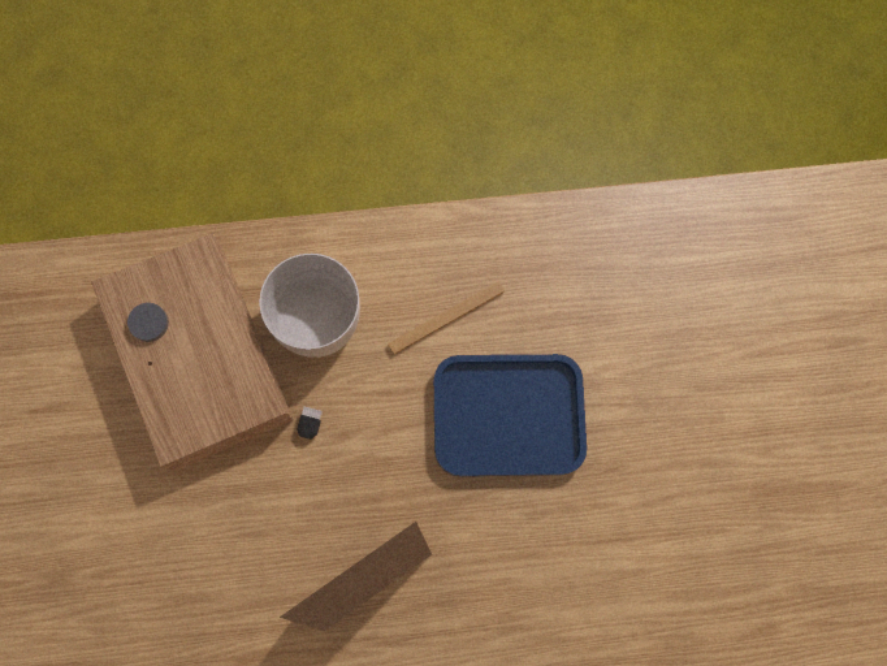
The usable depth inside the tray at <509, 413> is 1 cm.
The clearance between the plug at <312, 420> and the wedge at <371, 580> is 13 cm.
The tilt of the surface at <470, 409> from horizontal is 0°.
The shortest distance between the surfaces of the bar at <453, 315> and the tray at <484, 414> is 3 cm.
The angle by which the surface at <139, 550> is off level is 0°.
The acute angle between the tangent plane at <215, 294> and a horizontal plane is 0°.
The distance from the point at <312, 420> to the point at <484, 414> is 17 cm.
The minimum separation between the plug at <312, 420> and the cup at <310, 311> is 5 cm.
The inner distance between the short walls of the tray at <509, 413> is 14 cm.
